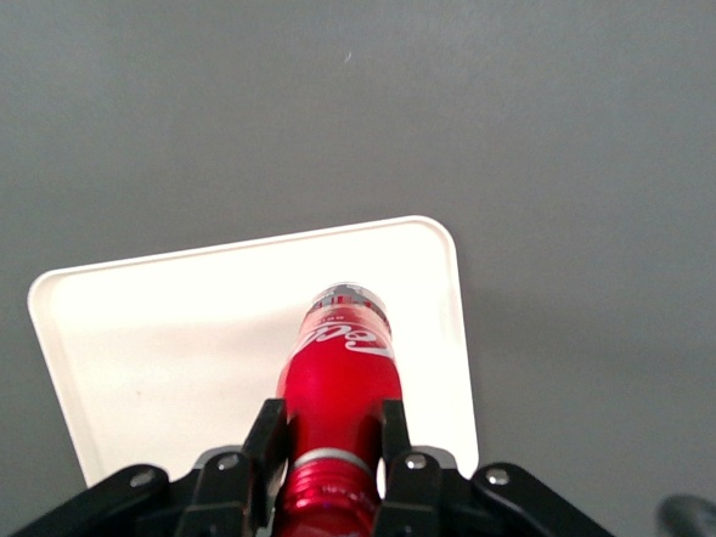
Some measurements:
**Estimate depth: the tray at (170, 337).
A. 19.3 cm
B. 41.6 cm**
B

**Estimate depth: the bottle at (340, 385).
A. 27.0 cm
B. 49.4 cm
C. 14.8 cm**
C

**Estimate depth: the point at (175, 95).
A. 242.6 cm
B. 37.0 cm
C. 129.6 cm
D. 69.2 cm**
B

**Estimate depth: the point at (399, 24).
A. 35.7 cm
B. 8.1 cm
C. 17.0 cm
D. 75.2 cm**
A

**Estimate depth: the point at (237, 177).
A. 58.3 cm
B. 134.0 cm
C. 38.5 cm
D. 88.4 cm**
C

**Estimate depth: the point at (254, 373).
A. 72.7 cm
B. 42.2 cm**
B

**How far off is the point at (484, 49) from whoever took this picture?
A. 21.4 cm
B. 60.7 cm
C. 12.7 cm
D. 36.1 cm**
D

